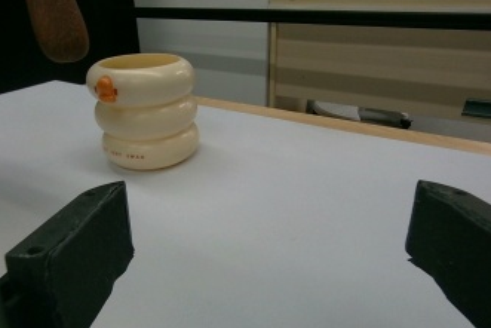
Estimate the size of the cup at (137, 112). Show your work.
Physical size ≈ 9.6 cm
Endpoints: (95, 116), (196, 107)
Size in the image = √((196 - 95)² + (116 - 107)²) = 101 px
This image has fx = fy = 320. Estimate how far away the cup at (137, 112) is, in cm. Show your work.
Distance from the camera = focal length × physical size / size in the image = 320 × 9.6 / 101 = 30.4 cm
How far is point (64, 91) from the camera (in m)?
0.589
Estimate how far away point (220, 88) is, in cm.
166.0
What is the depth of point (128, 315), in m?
0.182
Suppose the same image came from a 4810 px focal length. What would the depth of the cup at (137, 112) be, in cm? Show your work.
Distance from the camera = focal length × physical size / size in the image = 4810 × 9.6 / 101 = 457.2 cm
